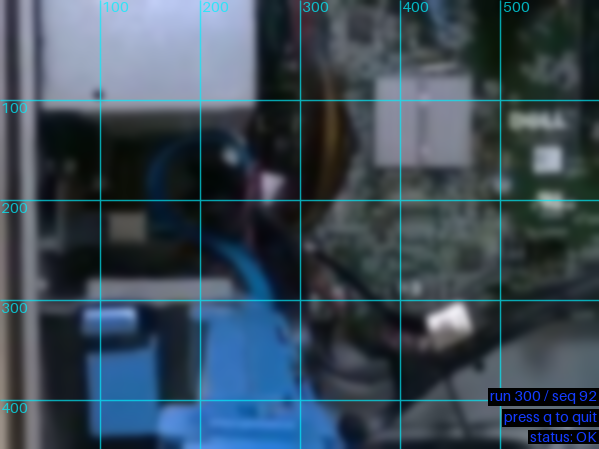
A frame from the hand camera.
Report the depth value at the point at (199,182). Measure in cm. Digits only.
33.0
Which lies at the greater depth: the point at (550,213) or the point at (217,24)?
point at (550,213)
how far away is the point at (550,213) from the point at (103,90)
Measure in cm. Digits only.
24.5
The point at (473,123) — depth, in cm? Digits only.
40.5
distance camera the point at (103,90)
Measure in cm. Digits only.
24.0
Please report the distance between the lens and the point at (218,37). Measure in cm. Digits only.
24.5
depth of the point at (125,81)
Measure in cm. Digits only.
24.1
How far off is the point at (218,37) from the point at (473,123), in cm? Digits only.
19.0
